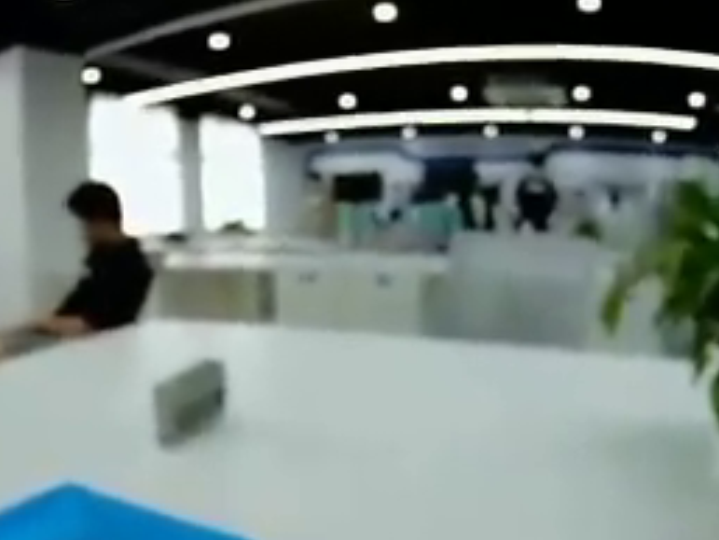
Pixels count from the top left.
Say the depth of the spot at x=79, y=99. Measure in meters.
3.96 m
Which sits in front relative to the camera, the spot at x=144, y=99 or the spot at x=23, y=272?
the spot at x=23, y=272
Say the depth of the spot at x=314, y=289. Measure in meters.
2.93 m
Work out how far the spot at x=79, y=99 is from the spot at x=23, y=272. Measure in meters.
1.40 m
